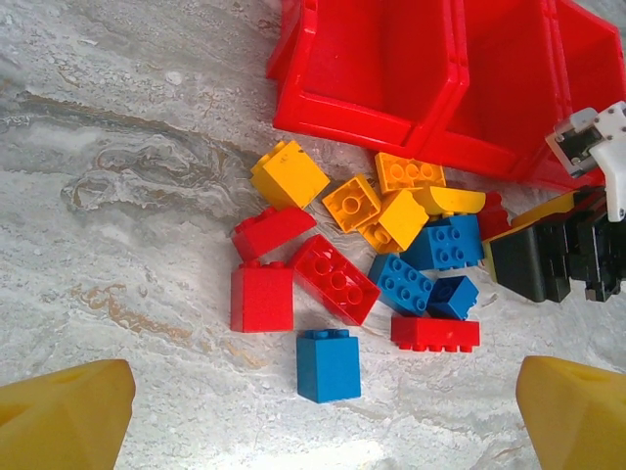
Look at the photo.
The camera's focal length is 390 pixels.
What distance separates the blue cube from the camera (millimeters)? Approx. 242 millimetres.
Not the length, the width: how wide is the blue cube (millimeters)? Approx. 43 millimetres.
